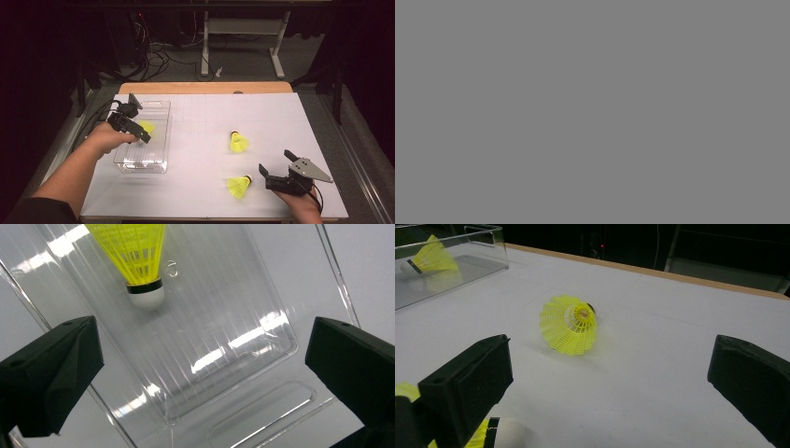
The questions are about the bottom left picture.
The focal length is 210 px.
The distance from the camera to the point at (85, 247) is 17.3 centimeters.
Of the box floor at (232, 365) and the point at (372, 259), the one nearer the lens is the box floor at (232, 365).
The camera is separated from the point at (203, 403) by 19.0 centimeters.
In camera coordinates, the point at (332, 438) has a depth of 22.9 centimeters.
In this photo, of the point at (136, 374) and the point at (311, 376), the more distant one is the point at (311, 376).
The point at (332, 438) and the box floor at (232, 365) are 14.7 centimeters apart.
